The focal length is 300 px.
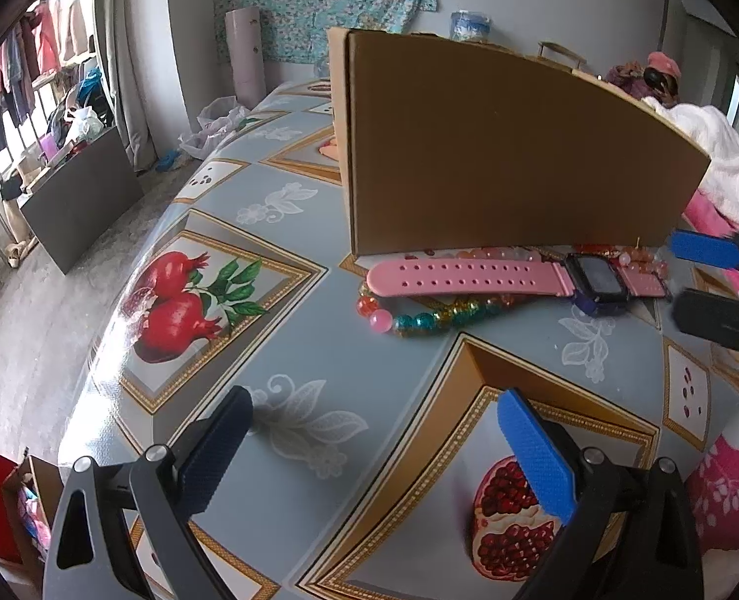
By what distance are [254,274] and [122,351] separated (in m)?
0.090

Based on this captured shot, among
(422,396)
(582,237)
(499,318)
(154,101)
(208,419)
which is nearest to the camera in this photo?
(208,419)

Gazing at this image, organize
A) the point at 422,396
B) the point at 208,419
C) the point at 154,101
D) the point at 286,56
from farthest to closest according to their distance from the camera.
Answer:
the point at 286,56 > the point at 154,101 > the point at 422,396 > the point at 208,419

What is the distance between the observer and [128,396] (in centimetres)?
11.0

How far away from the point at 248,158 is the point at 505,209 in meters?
0.223

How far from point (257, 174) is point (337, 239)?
0.367 ft

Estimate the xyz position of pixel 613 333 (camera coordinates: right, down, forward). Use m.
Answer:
(0.141, 0.018, 0.134)

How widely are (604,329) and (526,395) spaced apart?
0.243 feet

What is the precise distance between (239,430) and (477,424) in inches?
3.60

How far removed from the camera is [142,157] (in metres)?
1.191

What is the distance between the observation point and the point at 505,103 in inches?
4.14

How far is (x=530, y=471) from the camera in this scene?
0.077m

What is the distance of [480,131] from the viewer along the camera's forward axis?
0.377 ft

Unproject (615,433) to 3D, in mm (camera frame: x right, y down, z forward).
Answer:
(118, 63, 99)

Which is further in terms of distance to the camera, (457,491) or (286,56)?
(286,56)

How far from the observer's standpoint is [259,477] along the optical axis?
96 millimetres

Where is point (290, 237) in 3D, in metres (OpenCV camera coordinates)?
(-0.047, -0.037, 0.175)

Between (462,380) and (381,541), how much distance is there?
0.240 feet

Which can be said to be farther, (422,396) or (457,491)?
(422,396)

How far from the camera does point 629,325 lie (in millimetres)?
137

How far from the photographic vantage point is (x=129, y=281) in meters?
0.158

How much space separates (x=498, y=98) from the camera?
10.3 centimetres

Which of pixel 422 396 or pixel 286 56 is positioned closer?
pixel 422 396
